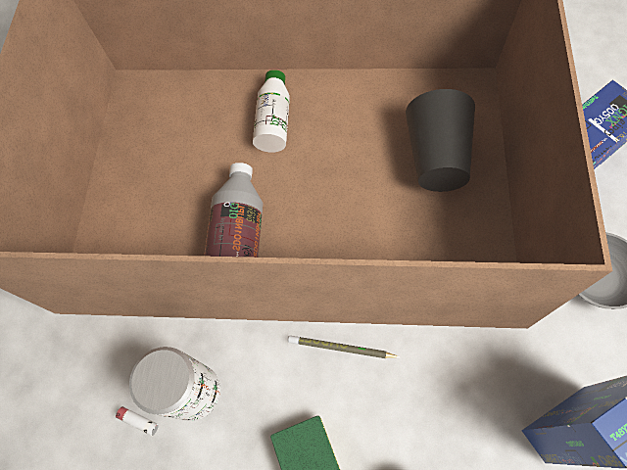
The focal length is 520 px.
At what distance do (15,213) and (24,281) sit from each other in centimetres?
9.2

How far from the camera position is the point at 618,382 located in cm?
49.9

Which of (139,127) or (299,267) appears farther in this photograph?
(139,127)

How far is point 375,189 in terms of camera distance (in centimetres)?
71.2

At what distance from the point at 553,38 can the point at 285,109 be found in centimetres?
34.7

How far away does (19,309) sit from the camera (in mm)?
680

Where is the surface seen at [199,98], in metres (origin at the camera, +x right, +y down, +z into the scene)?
(-0.175, -0.209, 0.790)

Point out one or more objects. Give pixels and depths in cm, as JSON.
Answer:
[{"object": "cup", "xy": [442, 138], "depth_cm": 64.1}, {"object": "can", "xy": [173, 385], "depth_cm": 51.0}, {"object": "box", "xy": [585, 428], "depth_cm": 43.2}, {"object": "bottle", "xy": [235, 216], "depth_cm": 63.5}]

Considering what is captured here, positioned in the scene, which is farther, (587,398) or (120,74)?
(120,74)

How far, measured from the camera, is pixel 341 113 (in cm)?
76.4

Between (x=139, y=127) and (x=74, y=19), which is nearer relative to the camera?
(x=74, y=19)

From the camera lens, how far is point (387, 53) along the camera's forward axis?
2.491 feet

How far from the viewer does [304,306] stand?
582 mm

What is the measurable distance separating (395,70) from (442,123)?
0.183 metres

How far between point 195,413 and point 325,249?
0.257m

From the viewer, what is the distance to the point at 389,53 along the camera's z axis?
75.9 cm

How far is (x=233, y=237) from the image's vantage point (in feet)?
2.051

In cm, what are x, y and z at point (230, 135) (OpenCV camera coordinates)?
(-12.2, -14.6, 76.1)
